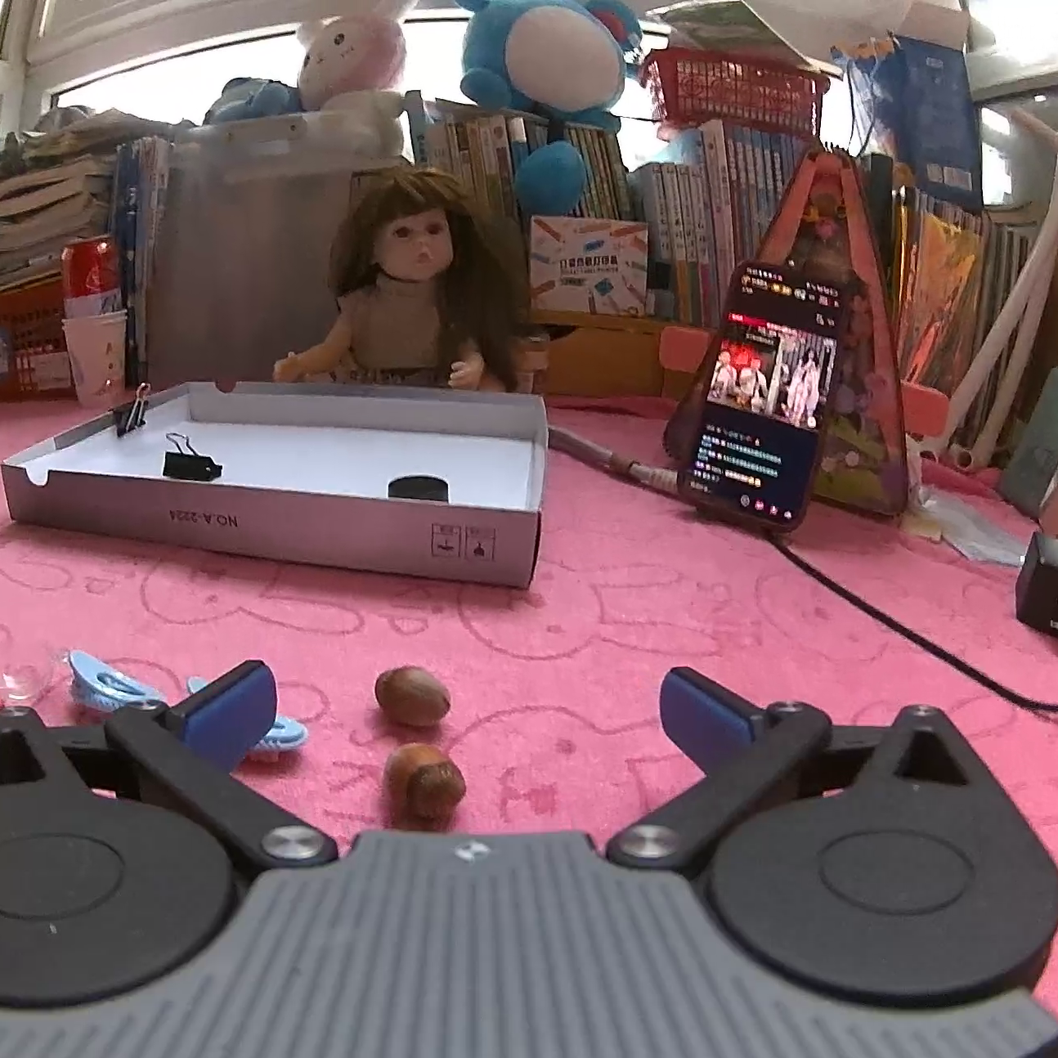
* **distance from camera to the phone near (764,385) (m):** 0.33
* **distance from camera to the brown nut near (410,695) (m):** 0.18
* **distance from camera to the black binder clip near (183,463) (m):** 0.34
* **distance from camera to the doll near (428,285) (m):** 0.50
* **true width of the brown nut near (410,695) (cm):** 2
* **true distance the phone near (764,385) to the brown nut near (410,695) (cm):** 28
